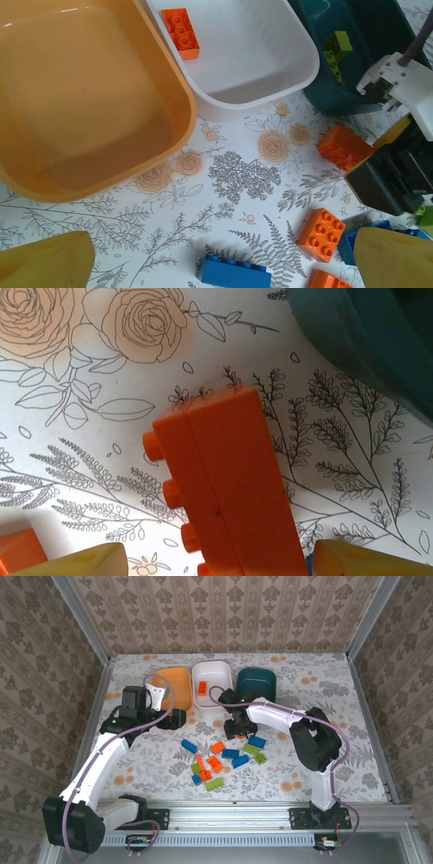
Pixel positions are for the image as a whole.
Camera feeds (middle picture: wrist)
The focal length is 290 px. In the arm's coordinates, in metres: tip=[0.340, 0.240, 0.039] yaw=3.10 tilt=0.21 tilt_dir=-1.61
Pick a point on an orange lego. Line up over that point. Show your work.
Orange lego: at (226, 511)
Spot straight below the gripper: (220, 554)
Offset right in the picture ≈ 0.002 m
Offset up in the picture ≈ 0.018 m
Picture right, in the arm's axes = (cos(yaw), sin(yaw)) = (cos(3.10), sin(3.10)) = (-0.999, 0.042)
Picture up, in the arm's axes = (-sin(yaw), cos(yaw)) = (-0.042, -0.999)
Move = offset right · picture right + offset up · picture up = 0.002 · (-0.999, 0.042) + 0.018 · (-0.042, -0.999) = (-0.003, -0.018) m
New position = tip + move = (0.340, 0.240) + (-0.003, -0.018) = (0.337, 0.222) m
Distance to move = √((-0.003)² + (-0.018)²) = 0.018 m
Lined up to begin with (within 0.02 m)? 0.018 < 0.02, so yes
